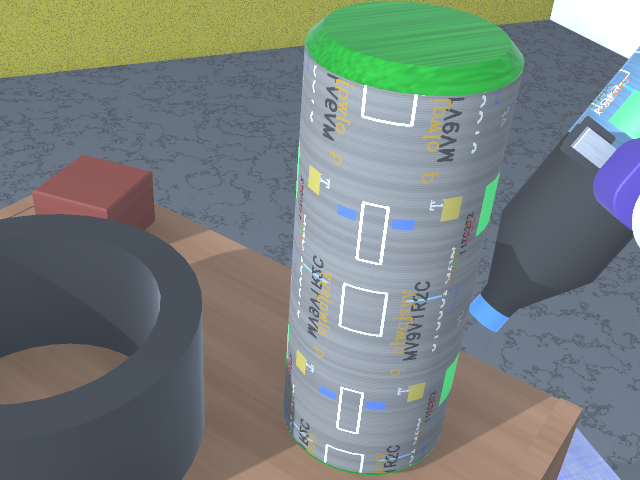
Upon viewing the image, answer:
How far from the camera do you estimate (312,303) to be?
0.212 meters

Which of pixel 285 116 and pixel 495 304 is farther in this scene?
pixel 285 116

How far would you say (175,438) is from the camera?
22.3 cm

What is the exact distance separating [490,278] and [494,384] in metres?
0.344

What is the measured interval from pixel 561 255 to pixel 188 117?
2.595m

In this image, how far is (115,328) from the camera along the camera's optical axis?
274mm

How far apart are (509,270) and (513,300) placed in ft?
0.087

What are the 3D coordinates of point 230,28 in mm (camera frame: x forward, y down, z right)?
(3535, -961, -407)

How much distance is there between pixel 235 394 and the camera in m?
0.267

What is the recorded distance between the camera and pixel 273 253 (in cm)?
230.8

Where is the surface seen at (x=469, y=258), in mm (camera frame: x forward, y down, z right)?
(202, 5, 39)

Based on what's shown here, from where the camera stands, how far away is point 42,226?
259 millimetres

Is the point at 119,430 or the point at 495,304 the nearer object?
the point at 119,430

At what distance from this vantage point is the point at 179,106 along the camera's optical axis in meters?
3.096

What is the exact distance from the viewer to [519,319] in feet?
6.987

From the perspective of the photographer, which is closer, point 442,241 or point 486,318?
point 442,241

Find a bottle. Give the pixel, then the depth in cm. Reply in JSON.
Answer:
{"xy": [560, 217], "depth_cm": 56.2}

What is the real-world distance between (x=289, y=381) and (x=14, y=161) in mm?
2640
